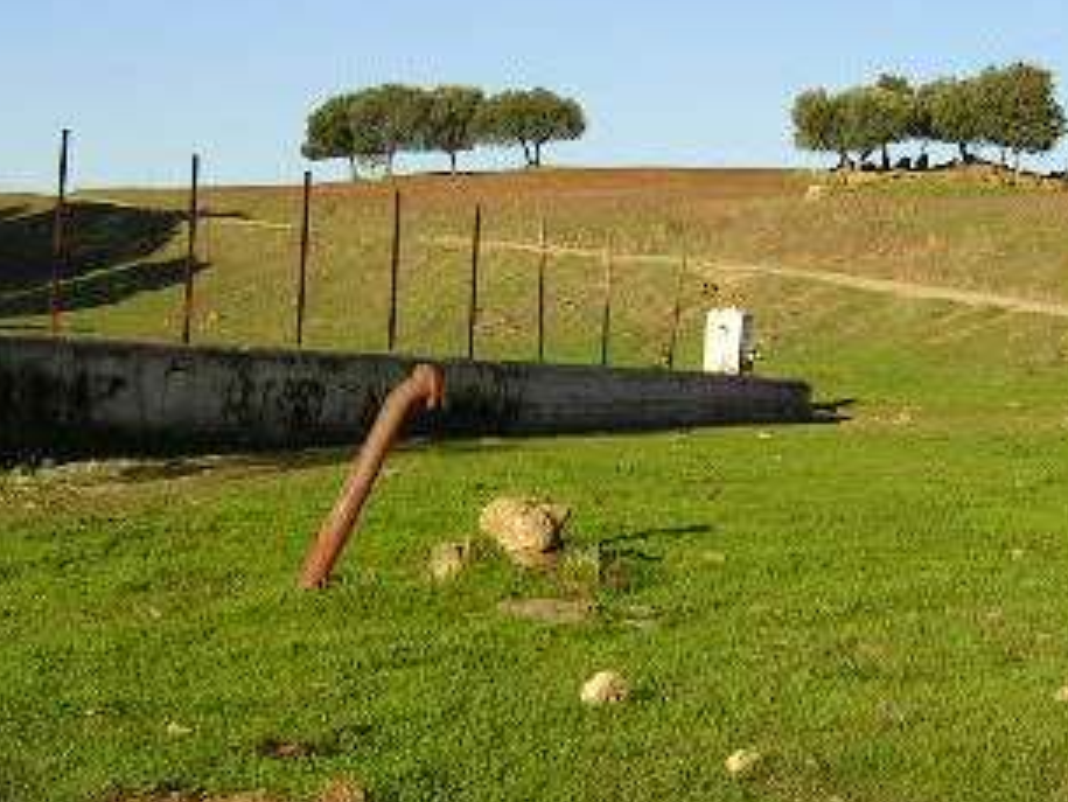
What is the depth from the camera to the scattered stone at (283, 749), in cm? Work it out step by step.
Edge pixels: (253, 749), (323, 750)
True span across the line of sight ≈ 31.0 cm
Span in pixels = √((323 - 253)² + (750 - 749)²) = 70 px
Focal length ≈ 1790 px
Distance from the camera = focal length · true span / span in pixels = 1790 · 31.0 / 70 = 792.7 cm
